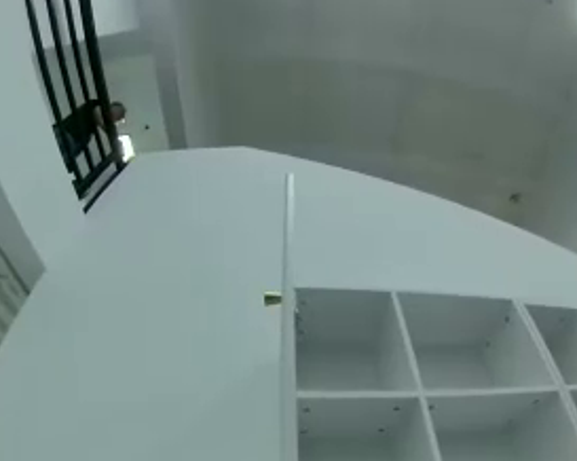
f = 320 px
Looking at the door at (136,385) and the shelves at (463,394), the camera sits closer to the shelves.
